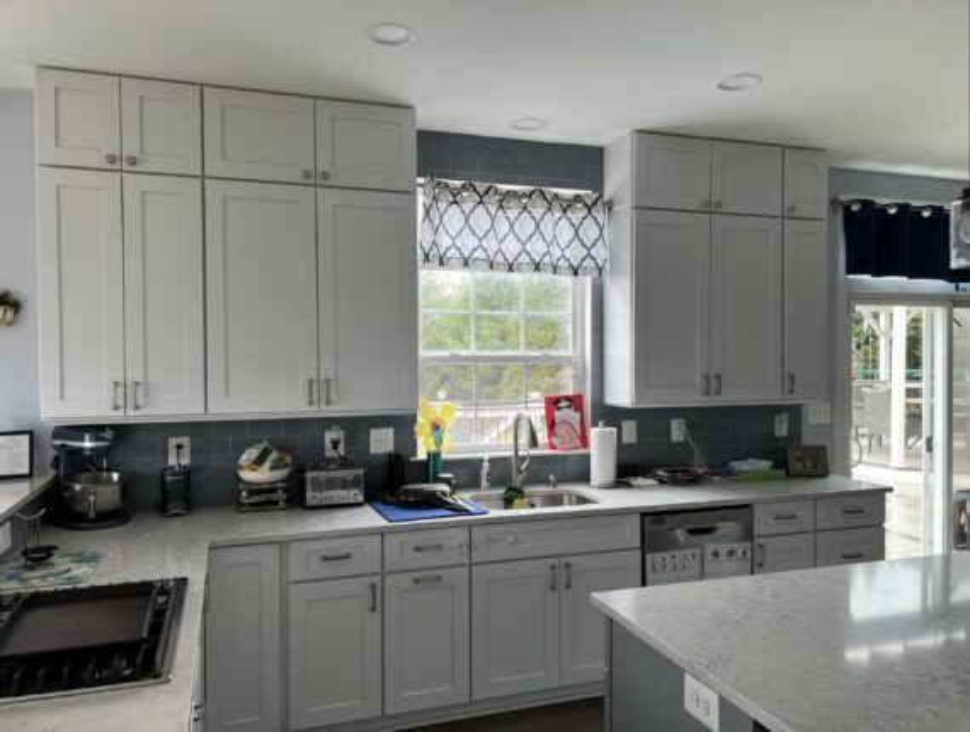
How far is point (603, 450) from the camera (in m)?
3.619
